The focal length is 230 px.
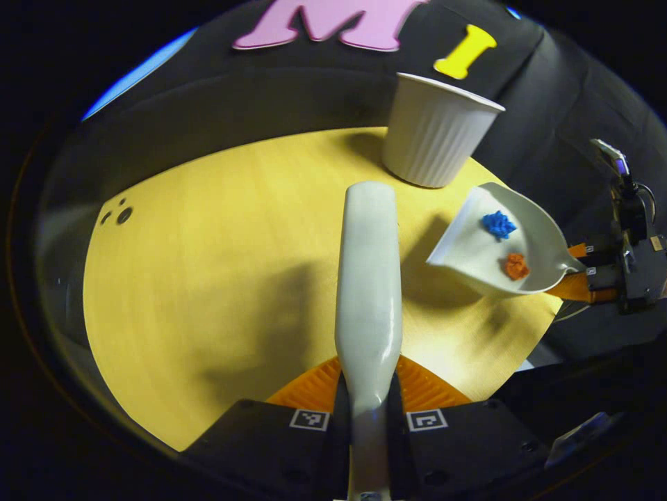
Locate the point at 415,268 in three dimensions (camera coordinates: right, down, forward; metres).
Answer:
(0.096, 0.025, 0.246)

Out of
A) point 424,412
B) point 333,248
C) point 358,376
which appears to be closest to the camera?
point 424,412

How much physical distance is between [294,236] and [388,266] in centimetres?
15.5

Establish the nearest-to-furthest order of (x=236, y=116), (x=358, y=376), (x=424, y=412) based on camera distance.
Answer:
1. (x=424, y=412)
2. (x=358, y=376)
3. (x=236, y=116)

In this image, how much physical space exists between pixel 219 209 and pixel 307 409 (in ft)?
0.91

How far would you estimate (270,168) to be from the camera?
12.55 inches

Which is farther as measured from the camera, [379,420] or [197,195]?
[197,195]

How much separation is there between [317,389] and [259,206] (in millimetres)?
245

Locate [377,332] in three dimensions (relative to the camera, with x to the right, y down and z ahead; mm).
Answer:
(21, 47, 104)

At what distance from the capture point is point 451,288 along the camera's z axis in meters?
0.23

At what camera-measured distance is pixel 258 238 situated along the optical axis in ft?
0.81

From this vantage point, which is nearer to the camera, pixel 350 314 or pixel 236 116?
pixel 350 314

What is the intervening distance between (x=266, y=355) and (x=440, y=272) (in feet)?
0.72

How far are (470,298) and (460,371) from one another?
10.2 cm

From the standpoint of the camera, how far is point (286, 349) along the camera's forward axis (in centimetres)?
18.5

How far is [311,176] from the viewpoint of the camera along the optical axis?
1.032ft

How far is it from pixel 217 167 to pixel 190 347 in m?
0.31

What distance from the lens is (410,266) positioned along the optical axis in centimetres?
24.7

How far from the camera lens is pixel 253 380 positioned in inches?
6.49

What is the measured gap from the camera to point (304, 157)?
1.131 ft

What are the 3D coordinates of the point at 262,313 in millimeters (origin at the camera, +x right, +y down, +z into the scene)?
(-71, 69, 203)

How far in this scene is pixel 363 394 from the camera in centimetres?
9.1
